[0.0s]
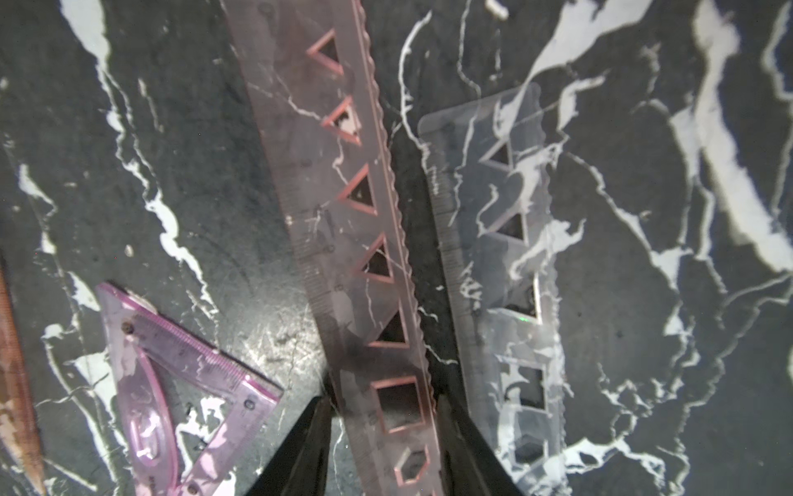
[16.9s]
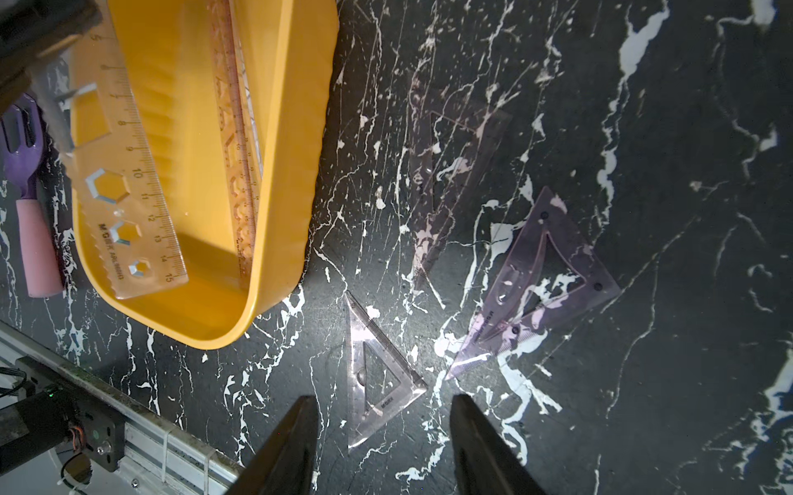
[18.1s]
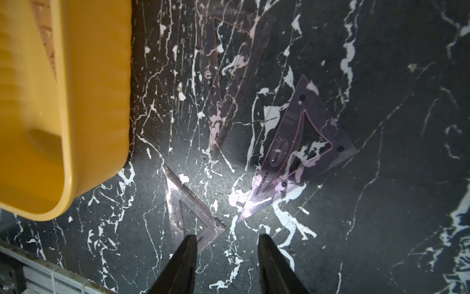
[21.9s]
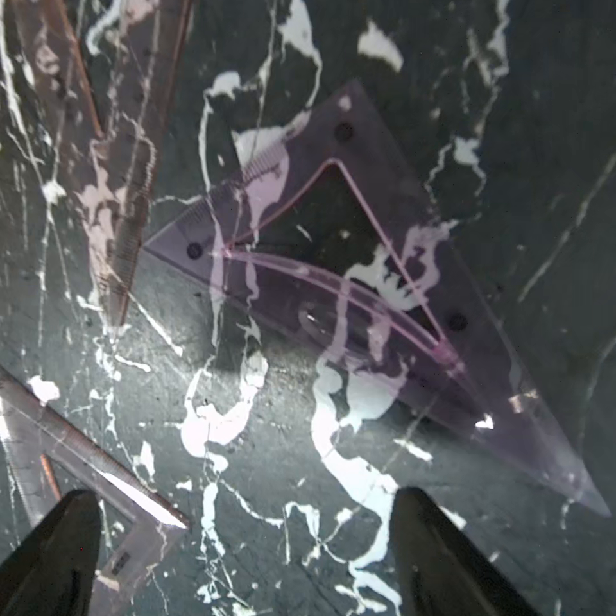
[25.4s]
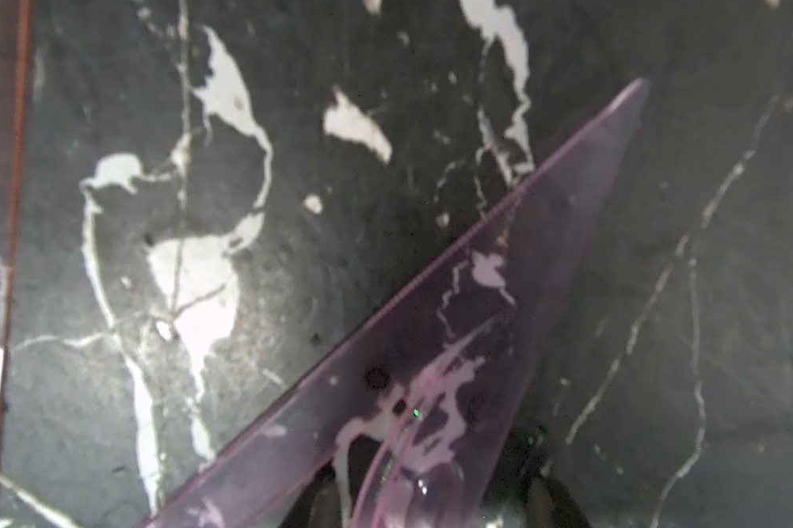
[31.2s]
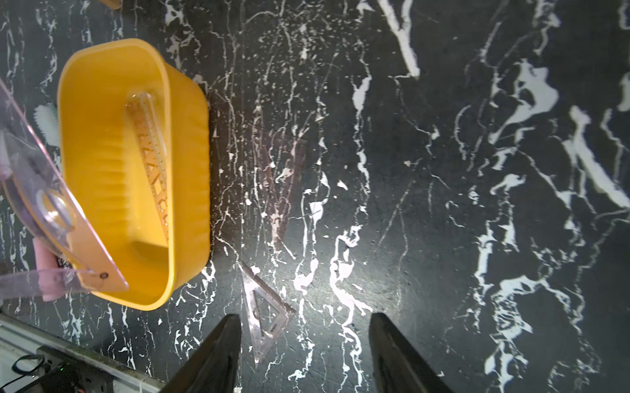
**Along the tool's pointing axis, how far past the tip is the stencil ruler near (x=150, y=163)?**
21.6 centimeters

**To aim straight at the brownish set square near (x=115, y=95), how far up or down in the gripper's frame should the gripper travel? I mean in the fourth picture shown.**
up by 7.5 centimeters

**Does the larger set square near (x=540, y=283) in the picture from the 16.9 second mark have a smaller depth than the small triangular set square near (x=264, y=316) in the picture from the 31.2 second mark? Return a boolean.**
true

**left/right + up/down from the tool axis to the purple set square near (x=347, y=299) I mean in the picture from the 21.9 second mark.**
right by 2.5 centimeters, up by 3.1 centimeters

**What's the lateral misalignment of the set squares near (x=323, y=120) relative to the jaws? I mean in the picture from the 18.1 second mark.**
right by 7.2 centimeters

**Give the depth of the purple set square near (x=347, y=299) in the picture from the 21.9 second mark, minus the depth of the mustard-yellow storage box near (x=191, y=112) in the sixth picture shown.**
-11.3 centimeters

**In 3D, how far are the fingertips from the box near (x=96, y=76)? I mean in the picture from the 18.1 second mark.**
13.6 centimeters

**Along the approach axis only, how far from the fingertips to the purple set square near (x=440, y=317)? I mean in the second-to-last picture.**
0.7 centimeters

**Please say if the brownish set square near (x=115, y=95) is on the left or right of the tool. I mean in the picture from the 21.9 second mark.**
left

